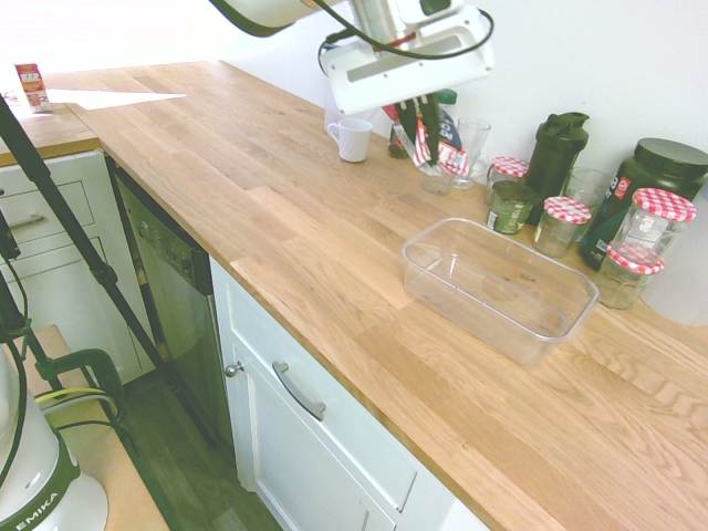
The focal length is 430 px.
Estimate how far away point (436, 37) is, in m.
0.481
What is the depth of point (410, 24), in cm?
47.7
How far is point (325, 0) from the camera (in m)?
0.404
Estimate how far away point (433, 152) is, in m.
0.578
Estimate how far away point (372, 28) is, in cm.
47.1
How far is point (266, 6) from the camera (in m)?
0.417
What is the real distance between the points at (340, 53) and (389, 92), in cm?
7.5
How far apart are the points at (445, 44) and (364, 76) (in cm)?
10.3
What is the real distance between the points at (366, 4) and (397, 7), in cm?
3.3
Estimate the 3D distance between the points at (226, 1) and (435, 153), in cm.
30.1
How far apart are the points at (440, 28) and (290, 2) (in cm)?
16.8
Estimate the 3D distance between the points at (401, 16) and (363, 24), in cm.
4.3
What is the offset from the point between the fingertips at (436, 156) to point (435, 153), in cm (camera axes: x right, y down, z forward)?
-0.4, -0.1, -1.4
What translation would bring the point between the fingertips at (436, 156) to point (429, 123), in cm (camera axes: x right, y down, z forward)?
-1.6, -3.3, -3.9
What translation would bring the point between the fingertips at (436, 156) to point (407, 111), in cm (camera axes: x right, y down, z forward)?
-4.5, -4.8, -4.1
